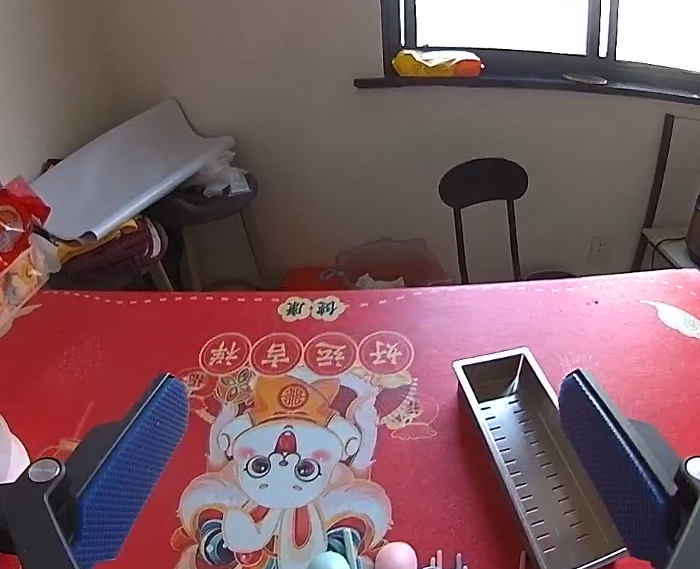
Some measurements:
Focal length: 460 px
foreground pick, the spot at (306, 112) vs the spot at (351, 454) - the spot at (351, 454)
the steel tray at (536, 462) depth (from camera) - 43.7 centimetres
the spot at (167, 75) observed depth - 117.8 centimetres
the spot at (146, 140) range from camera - 110.7 centimetres
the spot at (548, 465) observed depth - 43.0 centimetres
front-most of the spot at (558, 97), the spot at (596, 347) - the spot at (596, 347)
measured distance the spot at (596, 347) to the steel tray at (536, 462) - 21.8 centimetres
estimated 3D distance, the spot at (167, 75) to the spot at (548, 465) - 133.2 centimetres
